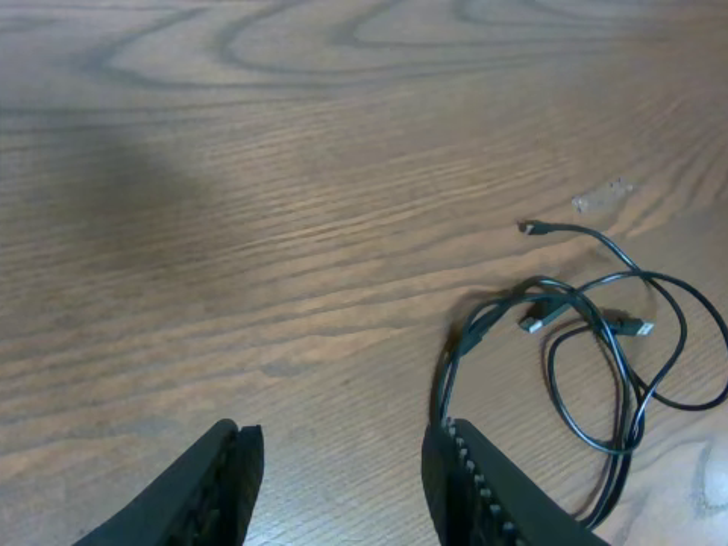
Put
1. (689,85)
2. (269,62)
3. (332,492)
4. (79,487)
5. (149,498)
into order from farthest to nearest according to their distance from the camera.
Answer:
1. (689,85)
2. (269,62)
3. (332,492)
4. (79,487)
5. (149,498)

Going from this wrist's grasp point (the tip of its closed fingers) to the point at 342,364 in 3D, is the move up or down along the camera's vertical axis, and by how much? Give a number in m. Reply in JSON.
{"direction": "down", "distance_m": 0.027}

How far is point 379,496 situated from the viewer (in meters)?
0.31

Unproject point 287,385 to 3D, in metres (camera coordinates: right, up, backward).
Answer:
(-0.048, -0.071, -0.307)

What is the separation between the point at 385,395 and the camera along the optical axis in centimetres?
32.8

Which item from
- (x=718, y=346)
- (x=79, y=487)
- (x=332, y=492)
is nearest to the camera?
(x=79, y=487)

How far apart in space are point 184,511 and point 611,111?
55.5cm

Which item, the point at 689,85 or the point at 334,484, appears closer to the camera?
the point at 334,484

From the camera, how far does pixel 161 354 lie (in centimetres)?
28.7

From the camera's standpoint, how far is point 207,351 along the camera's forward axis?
0.972 feet

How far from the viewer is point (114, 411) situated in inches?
10.58

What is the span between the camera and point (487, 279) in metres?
0.39

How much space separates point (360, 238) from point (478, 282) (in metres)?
0.10

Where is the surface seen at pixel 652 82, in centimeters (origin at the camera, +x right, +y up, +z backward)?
(31.5, 20.8, -54.6)

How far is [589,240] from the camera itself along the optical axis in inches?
17.21

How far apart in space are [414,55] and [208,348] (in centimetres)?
30.8

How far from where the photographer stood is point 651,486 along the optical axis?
0.38 meters

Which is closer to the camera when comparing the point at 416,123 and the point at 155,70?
the point at 155,70

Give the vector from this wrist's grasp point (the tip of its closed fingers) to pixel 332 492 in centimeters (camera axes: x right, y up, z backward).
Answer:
(-1.4, -9.9, -20.2)

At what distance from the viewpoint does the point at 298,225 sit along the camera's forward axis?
13.57 inches

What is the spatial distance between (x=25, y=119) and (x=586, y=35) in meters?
0.53

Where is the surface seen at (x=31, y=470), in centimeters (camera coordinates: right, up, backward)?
(-17.3, -10.3, -24.7)

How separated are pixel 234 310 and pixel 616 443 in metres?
0.30

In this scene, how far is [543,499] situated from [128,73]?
37.0 centimetres

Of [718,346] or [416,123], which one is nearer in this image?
[416,123]

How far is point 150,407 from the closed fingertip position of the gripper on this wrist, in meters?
0.22

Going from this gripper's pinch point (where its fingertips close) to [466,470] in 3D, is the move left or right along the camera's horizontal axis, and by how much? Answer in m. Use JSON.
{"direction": "right", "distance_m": 0.021}
